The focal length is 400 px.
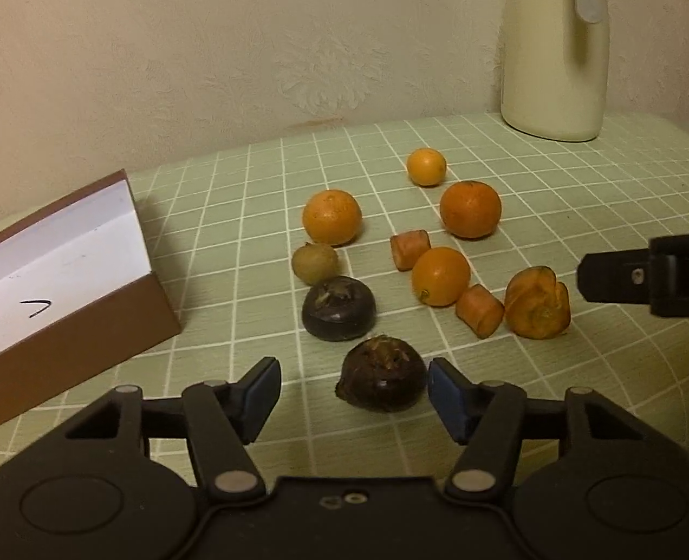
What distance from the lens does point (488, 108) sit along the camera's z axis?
493 mm

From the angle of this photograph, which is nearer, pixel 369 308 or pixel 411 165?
pixel 369 308

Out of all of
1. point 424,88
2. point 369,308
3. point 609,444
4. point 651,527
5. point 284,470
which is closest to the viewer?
point 651,527

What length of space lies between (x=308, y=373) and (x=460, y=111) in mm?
439

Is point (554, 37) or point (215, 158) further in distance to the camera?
point (215, 158)

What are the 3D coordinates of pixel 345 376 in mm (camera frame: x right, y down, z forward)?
(0, 43, 176)

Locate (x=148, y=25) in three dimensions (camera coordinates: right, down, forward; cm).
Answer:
(-23.2, -29.4, 36.0)

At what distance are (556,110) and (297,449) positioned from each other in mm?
415

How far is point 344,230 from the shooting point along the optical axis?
0.27 m

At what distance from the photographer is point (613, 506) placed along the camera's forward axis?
0.152ft

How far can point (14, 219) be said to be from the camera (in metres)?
0.40

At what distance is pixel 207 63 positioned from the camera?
40.6 cm

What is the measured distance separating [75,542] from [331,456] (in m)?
0.13

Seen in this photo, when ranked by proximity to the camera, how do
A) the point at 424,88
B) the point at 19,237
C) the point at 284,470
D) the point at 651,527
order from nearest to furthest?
the point at 651,527, the point at 284,470, the point at 19,237, the point at 424,88

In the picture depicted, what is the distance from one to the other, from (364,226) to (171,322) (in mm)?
152

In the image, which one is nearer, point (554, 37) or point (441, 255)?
point (441, 255)

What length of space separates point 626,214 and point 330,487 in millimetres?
330

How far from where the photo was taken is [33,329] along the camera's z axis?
0.787 feet

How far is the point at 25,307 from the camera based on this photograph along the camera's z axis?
0.859ft

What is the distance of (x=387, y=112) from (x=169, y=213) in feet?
0.98

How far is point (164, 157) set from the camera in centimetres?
46.7

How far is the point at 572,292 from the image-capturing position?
8.53 inches

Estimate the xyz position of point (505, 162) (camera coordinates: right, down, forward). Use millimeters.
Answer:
(156, -114, 358)
